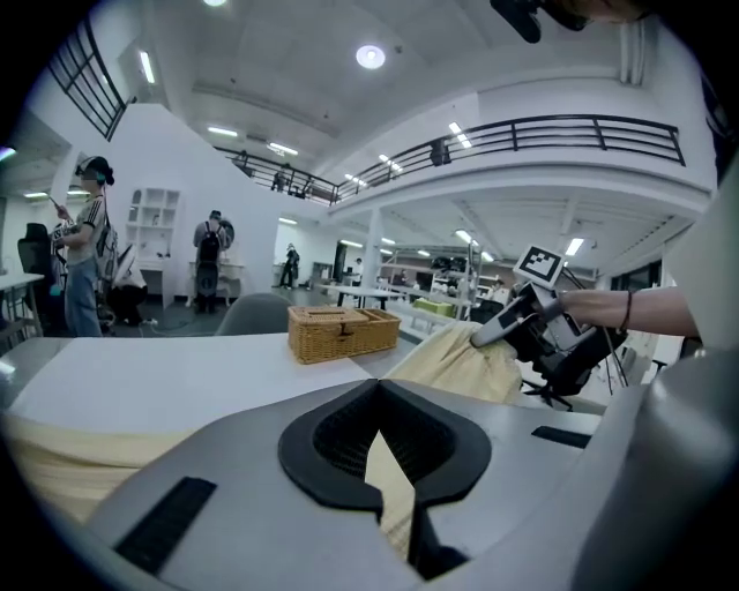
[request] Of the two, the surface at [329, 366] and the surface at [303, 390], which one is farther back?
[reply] That's the surface at [329, 366].
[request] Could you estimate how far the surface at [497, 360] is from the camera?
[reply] Looks like 23 centimetres.
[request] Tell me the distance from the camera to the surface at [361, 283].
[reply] 390 centimetres or so.
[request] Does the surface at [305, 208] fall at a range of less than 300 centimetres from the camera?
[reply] no
